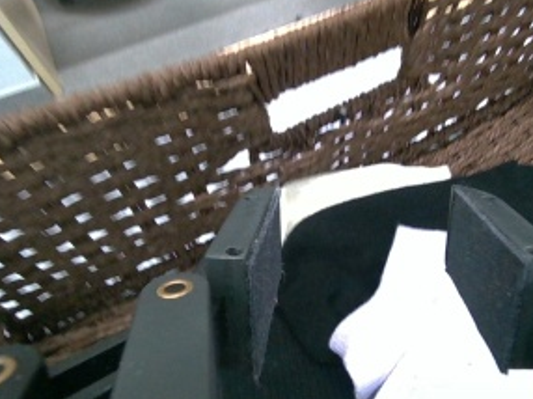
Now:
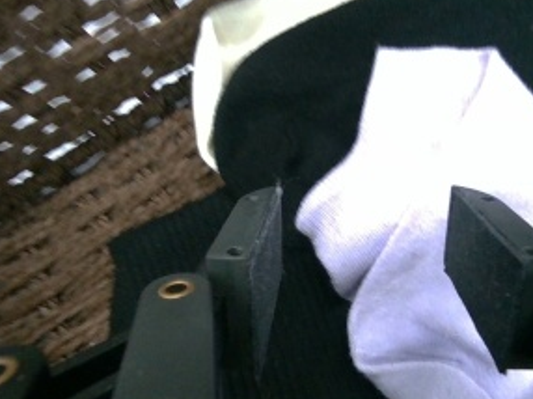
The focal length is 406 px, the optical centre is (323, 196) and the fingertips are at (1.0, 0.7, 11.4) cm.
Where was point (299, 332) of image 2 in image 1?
out of view
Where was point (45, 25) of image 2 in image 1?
[187, 185]
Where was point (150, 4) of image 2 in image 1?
[251, 179]
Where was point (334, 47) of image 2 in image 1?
[367, 221]
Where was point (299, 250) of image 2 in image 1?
[328, 365]
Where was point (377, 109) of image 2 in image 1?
[395, 267]
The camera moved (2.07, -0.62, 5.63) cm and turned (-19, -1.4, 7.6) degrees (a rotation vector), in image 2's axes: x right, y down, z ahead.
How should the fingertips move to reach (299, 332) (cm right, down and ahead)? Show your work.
Match in image 1: out of view, so can't triangulate
Depth by eye ≈ 13.0 cm
Right of the camera = (x − centre x) × depth ÷ focal length = (299 − 323) × 13.0 ÷ 406 = -0.8 cm
Down from the camera = (y − centre y) × depth ÷ focal length = (332 − 196) × 13.0 ÷ 406 = 4.4 cm
From the fingertips = (right, down, depth) − fingertips = (-0.8, 4.4, 13.0) − (1.0, 0.7, 11.4) = (-1.8, 3.7, 1.6) cm
Is that point where the fingertips would close? no
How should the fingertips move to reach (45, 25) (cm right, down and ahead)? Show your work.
Match in image 1: (187, 185)
Lens distortion: small
Without the rotation = (187, 185) rotated by (19, 1.4, -7.6) degrees = (181, 64)
Disparity in x = 181 − 45 = 136 px
Pixels from centre = 181 − 323 = -142 px
Depth = (focal length × move right − pixels from centre × move ahead) ÷ disparity = (406 × 2.07 − (-142) × 5.63) ÷ 136 = (840.42 − (-799.46)) ÷ 136 = 1639.88 ÷ 136 = 12.1 cm
Right of the camera ≈ -8.4 cm
Down from the camera ≈ -5.2 cm
From the fingertips = (right, down, depth) − fingertips = (-8.4, -5.2, 12.1) − (1.0, 0.7, 11.4) = (-9.4, -5.9, 0.7) cm
Is that point where the fingertips would close? no
